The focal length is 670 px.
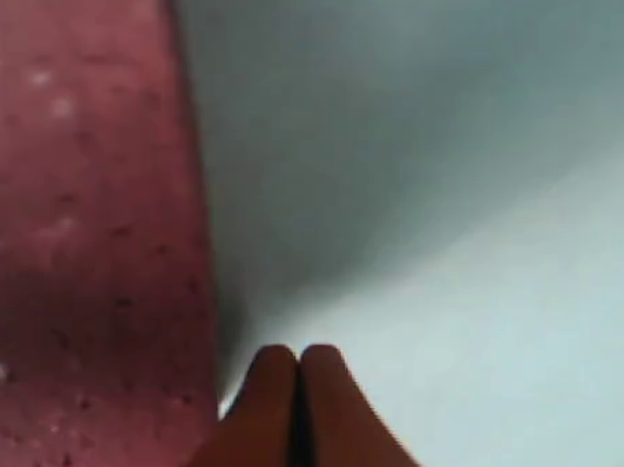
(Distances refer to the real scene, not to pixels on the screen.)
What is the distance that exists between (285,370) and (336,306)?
0.040 meters

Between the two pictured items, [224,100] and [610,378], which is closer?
[224,100]

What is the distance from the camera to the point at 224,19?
11.4 centimetres

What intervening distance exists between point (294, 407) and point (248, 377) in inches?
0.40

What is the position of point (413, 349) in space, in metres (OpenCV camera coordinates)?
(0.022, 0.026, 0.150)

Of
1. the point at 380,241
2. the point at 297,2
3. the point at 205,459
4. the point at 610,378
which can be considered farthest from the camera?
the point at 610,378

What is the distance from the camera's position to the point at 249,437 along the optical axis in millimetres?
86

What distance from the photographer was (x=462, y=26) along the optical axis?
0.121 m

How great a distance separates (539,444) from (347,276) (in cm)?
7.0

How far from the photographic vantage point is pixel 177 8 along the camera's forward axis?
4.09 inches

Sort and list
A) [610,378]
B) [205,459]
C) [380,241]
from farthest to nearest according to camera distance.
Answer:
[610,378] → [380,241] → [205,459]

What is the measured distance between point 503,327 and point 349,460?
0.265ft

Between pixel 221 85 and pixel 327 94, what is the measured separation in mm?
19

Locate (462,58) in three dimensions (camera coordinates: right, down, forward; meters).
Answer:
(0.027, -0.032, 0.123)

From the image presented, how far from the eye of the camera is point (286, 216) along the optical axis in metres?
0.132

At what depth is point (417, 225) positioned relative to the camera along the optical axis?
0.137 meters

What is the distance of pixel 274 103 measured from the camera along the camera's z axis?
0.122 m

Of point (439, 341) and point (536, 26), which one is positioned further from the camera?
point (439, 341)

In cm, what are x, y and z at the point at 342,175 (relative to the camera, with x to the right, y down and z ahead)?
(0.6, -1.1, 13.0)

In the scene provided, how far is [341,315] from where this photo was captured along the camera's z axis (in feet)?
0.472

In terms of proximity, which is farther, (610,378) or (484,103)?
(610,378)

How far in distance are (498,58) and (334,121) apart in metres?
0.032

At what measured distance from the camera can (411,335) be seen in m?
0.149
